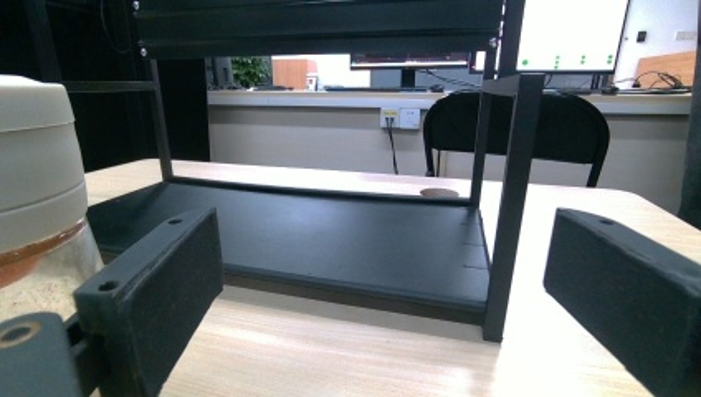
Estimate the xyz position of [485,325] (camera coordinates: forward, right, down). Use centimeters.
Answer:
(21.7, 8.2, 7.7)

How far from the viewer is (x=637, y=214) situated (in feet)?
1.466

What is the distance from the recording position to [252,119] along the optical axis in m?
1.769

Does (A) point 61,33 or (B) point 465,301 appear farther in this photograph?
(A) point 61,33

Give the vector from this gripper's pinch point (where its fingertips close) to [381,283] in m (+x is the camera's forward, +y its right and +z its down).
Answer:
(0.140, 0.013, 0.053)

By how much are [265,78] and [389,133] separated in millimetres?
2732

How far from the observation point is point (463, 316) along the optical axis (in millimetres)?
234

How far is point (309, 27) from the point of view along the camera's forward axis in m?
0.339

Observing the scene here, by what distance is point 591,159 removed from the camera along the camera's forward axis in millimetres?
910

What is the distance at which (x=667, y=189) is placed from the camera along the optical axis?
1372mm

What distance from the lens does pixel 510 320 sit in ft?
0.783

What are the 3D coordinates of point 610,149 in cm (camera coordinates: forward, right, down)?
(139.2, 101.5, -19.0)

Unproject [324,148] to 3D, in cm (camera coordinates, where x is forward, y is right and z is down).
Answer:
(171.7, -12.1, -24.0)

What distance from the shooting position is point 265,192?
0.443 m

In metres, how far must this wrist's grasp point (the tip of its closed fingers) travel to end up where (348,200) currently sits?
0.294

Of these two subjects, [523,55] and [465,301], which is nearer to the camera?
[465,301]

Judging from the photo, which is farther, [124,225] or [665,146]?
[665,146]

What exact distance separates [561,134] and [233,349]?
0.961 m

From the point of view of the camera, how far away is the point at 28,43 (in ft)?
3.848

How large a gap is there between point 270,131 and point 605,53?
5.065 feet

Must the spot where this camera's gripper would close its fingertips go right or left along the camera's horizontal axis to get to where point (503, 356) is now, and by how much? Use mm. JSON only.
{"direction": "right", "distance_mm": 79}

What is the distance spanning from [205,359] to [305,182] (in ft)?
1.237

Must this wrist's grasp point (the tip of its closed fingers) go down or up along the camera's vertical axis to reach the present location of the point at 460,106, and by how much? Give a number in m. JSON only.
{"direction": "up", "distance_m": 0.254}

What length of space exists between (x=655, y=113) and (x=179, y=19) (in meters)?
1.604

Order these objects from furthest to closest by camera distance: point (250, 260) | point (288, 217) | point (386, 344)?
point (288, 217) → point (250, 260) → point (386, 344)

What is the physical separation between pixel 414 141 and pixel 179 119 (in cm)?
98.7

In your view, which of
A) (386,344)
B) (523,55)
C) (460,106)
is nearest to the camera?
(386,344)
